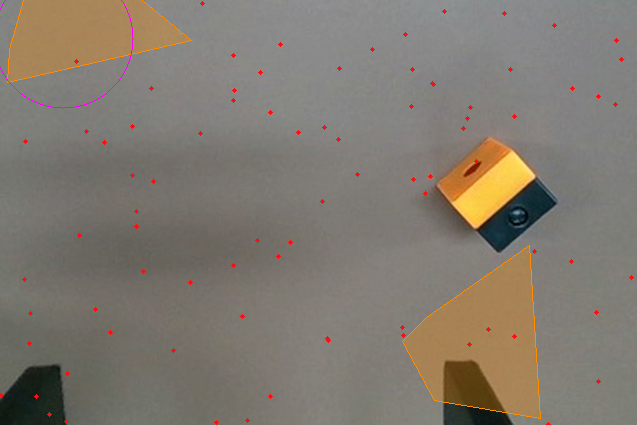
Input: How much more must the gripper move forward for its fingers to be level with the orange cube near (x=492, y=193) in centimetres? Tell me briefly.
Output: 40.4 centimetres more.
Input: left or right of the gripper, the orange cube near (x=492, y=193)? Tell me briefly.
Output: It's right for the orange cube near (x=492, y=193).
